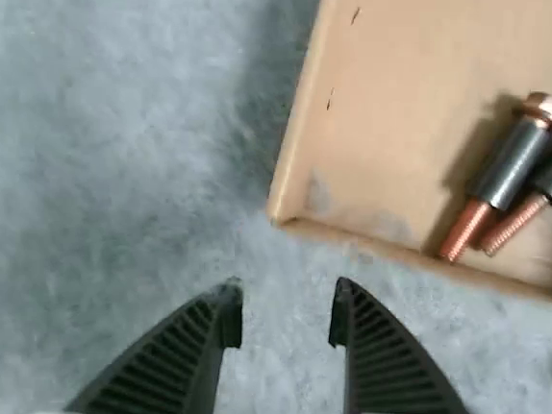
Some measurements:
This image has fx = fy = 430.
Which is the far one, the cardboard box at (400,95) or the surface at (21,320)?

surface at (21,320)

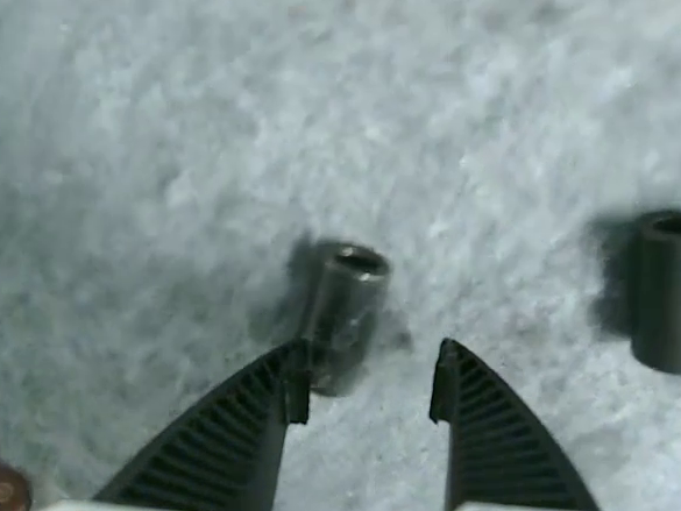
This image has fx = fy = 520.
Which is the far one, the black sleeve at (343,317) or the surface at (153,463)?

black sleeve at (343,317)

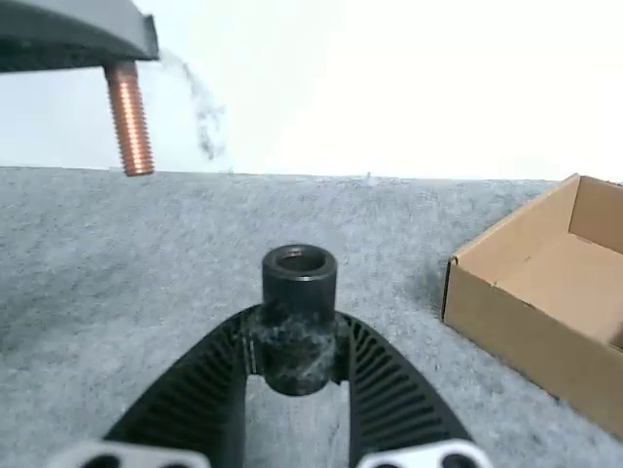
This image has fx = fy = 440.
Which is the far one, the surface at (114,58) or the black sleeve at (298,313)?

surface at (114,58)

